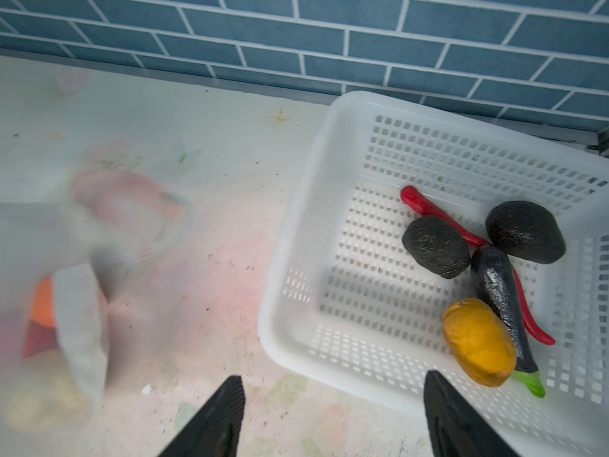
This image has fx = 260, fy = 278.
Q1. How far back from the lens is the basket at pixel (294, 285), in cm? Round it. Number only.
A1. 26

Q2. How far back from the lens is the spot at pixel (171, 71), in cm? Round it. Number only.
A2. 46

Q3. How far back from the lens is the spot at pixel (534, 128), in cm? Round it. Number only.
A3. 38

